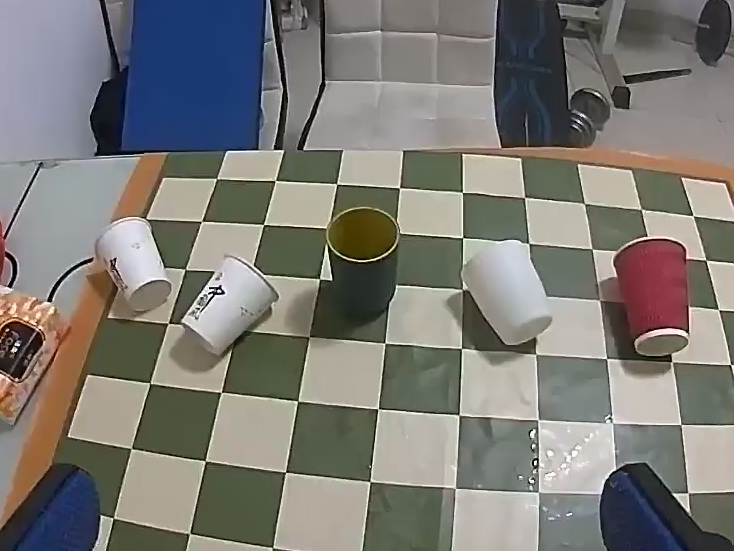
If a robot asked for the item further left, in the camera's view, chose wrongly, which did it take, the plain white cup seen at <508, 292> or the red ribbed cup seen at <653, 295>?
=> The red ribbed cup.
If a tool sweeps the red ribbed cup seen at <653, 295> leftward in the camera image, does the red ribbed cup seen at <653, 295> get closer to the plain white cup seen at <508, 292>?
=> Yes.
